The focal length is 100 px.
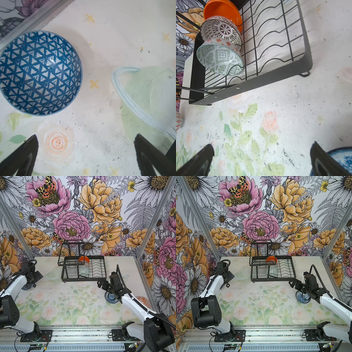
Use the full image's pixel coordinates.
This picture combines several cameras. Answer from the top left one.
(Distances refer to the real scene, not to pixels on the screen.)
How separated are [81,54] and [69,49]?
0.06 m

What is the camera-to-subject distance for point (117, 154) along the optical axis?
0.735ft

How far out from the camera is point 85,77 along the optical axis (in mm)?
212

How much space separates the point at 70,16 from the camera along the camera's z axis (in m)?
0.21

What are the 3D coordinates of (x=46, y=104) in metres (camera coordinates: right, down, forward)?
(-0.071, 0.025, 0.168)

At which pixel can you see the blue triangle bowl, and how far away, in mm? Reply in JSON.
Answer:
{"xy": [39, 73], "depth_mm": 186}

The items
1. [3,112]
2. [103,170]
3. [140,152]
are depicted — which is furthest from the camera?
[103,170]

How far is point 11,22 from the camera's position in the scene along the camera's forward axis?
208 mm

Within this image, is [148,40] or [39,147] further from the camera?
[148,40]

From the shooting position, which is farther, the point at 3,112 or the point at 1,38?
the point at 1,38

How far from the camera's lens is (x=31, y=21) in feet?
0.77

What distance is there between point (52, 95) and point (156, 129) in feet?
0.82

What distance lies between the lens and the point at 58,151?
0.665 feet

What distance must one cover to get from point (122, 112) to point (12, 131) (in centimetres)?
22.5

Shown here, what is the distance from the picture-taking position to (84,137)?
0.693ft

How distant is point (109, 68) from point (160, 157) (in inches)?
6.82

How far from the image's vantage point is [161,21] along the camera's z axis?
0.803 ft

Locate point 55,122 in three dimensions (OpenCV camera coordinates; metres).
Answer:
(-0.067, 0.065, 0.201)
